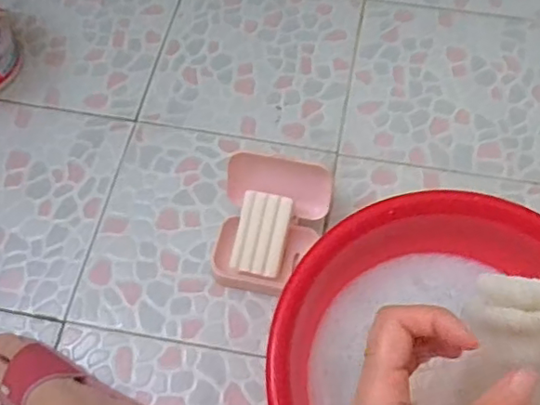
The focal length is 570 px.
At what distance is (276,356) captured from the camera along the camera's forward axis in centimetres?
55.7

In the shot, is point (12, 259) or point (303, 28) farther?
point (303, 28)

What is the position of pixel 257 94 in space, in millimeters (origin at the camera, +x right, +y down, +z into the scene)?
(-17, -159, 846)

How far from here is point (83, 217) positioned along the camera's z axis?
77.2 centimetres

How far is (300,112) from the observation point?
32.68 inches

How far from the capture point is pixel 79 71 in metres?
0.863

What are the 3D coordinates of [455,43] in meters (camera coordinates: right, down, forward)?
(0.284, -0.244, 0.864)

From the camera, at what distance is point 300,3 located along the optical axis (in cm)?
90.7

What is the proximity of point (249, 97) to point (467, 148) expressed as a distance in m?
0.321

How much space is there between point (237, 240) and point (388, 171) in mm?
230

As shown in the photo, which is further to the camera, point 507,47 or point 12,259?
point 507,47

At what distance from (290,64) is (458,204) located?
0.375m

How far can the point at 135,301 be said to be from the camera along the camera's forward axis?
72.2 centimetres

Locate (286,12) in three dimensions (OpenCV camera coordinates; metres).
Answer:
(0.026, -0.298, 0.902)

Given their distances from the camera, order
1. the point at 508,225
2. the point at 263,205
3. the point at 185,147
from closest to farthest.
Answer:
the point at 508,225 < the point at 263,205 < the point at 185,147

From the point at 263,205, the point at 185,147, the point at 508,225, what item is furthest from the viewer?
the point at 185,147

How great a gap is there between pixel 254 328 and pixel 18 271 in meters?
0.305

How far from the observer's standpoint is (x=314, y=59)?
86.3 cm

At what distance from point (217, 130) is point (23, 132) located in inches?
10.63

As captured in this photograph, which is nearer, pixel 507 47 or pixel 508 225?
pixel 508 225

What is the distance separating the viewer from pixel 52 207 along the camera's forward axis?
30.59 inches

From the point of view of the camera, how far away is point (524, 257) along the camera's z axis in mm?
605

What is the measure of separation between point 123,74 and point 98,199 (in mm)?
200
